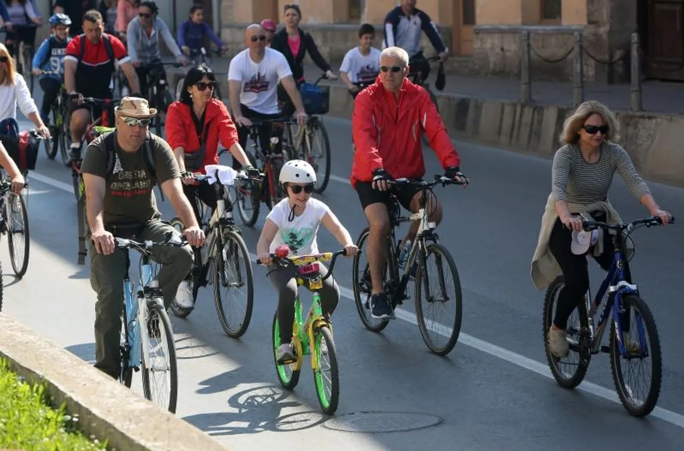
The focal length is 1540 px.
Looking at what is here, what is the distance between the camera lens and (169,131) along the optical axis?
11219mm

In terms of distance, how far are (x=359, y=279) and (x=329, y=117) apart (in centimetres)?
1319

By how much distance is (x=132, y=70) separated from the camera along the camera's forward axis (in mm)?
16281

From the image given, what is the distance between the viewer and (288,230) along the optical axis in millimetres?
8844

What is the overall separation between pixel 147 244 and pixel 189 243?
23 centimetres

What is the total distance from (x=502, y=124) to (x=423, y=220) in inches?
397

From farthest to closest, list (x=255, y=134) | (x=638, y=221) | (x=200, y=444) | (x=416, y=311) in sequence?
1. (x=255, y=134)
2. (x=416, y=311)
3. (x=638, y=221)
4. (x=200, y=444)

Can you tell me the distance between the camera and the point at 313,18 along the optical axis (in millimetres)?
32125

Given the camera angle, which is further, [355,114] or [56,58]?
[56,58]

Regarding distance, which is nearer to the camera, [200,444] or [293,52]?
[200,444]

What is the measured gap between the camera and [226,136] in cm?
1127

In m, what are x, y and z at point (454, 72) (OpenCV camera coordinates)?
(1.94, -2.63, 26.62)

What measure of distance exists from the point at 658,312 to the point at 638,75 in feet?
22.1

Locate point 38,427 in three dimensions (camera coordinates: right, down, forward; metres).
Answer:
(-1.32, 0.88, 6.72)

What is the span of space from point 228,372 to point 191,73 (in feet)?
8.90

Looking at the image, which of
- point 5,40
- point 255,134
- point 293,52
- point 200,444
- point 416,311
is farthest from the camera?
point 5,40

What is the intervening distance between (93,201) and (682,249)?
20.3ft

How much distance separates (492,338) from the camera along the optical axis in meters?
10.0

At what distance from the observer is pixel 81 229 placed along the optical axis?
10.7 m

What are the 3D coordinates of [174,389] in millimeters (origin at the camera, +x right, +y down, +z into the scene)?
(-835, 816, 7703)

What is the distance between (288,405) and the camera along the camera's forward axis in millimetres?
8523

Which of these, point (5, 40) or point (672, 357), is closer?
point (672, 357)

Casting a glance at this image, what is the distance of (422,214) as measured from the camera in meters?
9.61
